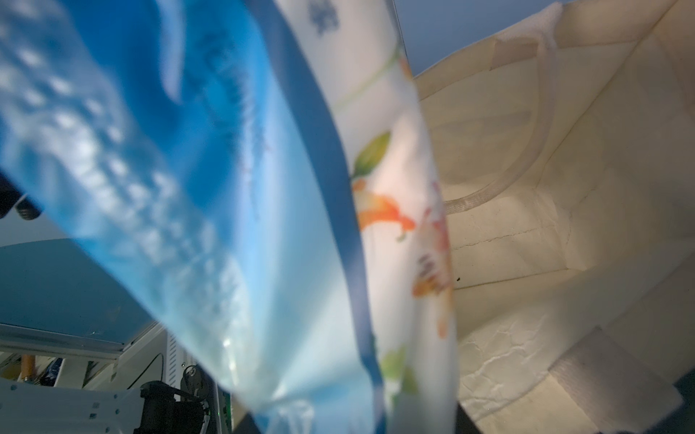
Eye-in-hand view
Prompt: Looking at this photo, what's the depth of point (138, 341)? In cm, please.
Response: approx. 66.9 centimeters

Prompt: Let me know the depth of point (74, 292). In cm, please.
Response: approx. 55.6 centimeters

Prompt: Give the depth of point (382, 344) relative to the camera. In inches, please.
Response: approx. 2.5 inches

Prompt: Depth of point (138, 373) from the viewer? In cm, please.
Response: approx. 60.4 centimeters

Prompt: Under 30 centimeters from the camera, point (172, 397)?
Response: nope

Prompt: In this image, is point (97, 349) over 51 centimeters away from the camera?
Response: yep

